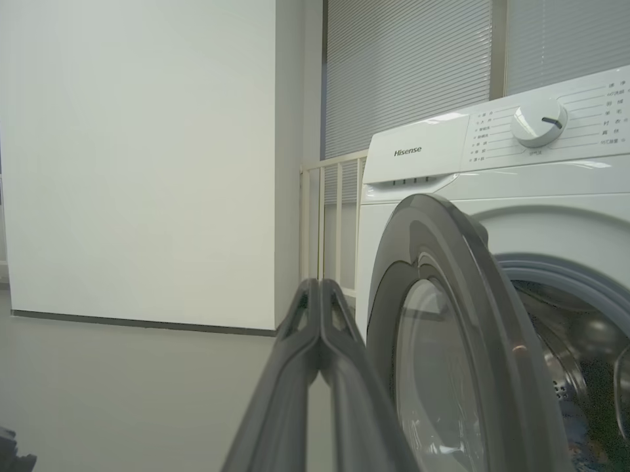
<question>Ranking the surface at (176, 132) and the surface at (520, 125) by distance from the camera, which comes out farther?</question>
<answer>The surface at (176, 132).</answer>
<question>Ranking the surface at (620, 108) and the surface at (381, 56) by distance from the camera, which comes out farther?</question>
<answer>The surface at (381, 56).</answer>
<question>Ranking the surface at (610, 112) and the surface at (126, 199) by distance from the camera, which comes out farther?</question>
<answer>The surface at (126, 199).</answer>
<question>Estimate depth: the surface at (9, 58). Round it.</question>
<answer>Roughly 1.7 m.</answer>
